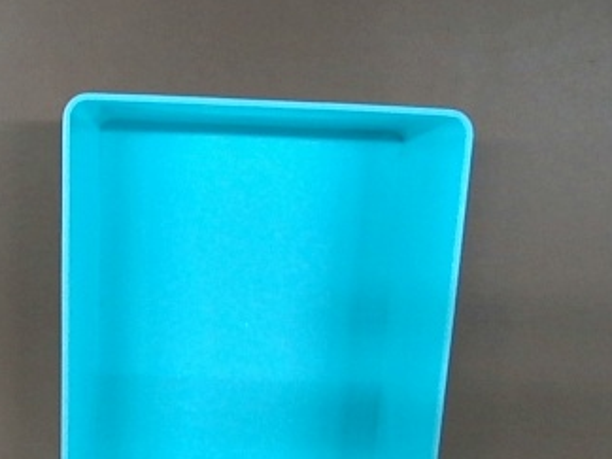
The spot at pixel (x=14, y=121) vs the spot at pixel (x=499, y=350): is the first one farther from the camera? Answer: No
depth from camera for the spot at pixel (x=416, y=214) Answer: 478 millimeters
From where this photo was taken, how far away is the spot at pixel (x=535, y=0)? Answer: 508 millimeters
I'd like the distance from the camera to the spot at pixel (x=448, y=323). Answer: 422 millimeters
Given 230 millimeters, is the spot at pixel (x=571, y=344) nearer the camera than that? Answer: No
